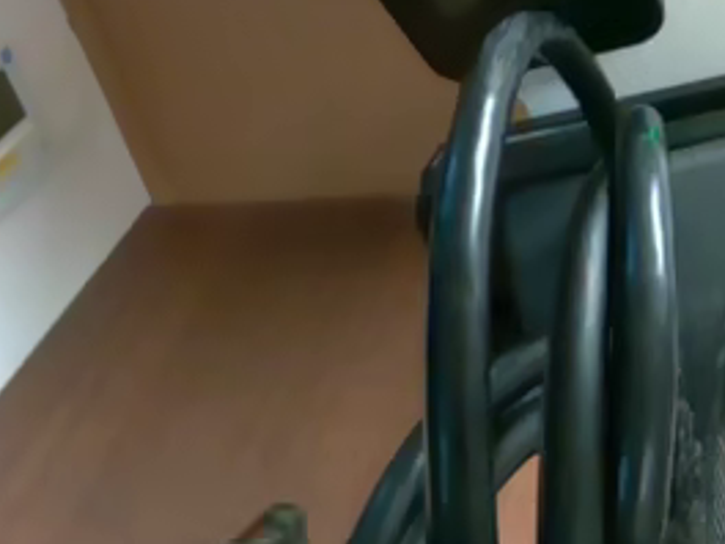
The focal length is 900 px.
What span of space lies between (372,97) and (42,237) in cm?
36.1

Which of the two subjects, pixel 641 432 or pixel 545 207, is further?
pixel 545 207

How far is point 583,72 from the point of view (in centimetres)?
11.4

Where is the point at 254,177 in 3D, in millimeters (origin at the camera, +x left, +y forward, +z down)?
(122, 1060, -111)

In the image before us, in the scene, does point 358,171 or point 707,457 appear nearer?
point 707,457

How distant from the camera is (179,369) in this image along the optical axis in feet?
2.809

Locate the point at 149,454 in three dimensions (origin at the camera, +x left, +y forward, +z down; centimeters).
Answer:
(17.3, 77.5, 15.1)

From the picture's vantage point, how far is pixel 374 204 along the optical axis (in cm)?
101.0

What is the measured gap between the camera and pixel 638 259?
0.093 m

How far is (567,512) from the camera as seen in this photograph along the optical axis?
83 mm

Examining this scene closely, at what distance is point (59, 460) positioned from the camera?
0.796 meters

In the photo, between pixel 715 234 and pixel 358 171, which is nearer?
pixel 715 234

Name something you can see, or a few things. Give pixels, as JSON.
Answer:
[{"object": "cables", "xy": [553, 435]}]

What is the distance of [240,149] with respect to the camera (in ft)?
3.416

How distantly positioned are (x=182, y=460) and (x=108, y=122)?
0.447m

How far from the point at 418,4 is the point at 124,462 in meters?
0.683

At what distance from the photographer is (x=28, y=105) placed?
91.5 centimetres

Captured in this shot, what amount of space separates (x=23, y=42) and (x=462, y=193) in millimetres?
919
